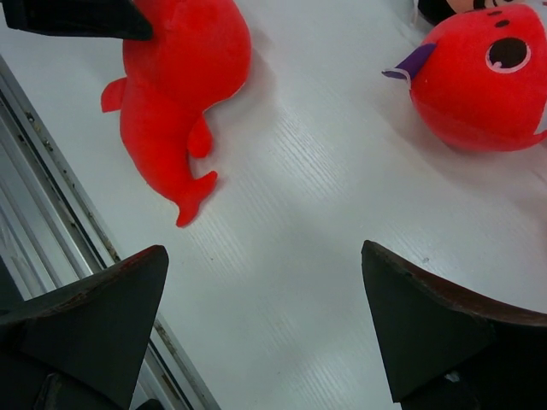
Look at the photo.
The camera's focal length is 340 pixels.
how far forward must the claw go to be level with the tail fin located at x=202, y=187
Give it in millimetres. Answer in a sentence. Only counting the approach direction, the tail fin located at x=202, y=187 is forward of the fingertip plane by 152mm.
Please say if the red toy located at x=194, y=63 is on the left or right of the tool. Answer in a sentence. Measured against the claw, the red toy located at x=194, y=63 lies left.
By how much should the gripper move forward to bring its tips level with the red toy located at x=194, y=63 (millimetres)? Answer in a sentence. Projected onto the approach axis, the distance from the fingertips to the red toy located at x=194, y=63 comes to 198mm.
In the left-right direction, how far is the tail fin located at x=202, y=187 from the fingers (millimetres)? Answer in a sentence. The arm's lateral step to align the jaws with the tail fin located at x=202, y=187 is 67mm left.
